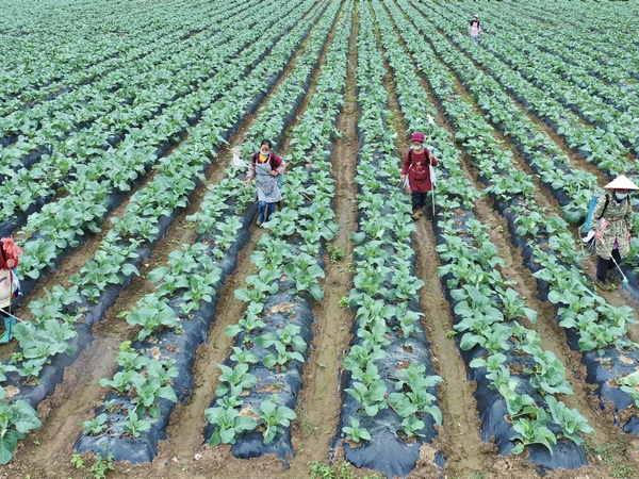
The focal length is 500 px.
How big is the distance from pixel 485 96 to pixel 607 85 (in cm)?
542

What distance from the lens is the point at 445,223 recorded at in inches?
317

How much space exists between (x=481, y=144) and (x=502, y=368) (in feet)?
25.3

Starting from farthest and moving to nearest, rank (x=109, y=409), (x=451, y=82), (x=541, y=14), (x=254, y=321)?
(x=541, y=14) > (x=451, y=82) > (x=254, y=321) > (x=109, y=409)

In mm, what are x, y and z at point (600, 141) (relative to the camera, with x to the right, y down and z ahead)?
(6686, -2347, 11547)

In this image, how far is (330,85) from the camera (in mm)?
17655

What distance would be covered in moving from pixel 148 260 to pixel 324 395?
3.79m

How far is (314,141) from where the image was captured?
1186cm

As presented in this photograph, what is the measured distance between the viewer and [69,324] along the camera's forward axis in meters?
5.62

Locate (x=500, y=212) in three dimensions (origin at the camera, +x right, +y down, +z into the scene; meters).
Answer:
(3.33, -0.50, 9.01)

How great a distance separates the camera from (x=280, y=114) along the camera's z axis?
45.7 feet

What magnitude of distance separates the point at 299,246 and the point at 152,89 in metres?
11.3

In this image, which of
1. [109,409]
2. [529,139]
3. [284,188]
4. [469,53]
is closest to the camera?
[109,409]

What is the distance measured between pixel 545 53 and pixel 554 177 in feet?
53.1

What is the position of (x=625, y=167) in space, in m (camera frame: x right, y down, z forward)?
(6.43, -1.51, 10.16)

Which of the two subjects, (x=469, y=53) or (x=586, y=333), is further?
(x=469, y=53)

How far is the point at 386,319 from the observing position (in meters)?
5.72

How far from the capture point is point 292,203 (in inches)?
336

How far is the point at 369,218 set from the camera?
8424mm

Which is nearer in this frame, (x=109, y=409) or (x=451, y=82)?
(x=109, y=409)

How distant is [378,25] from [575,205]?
2974 cm

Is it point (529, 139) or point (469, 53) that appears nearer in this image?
point (529, 139)

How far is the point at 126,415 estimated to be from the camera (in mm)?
4593
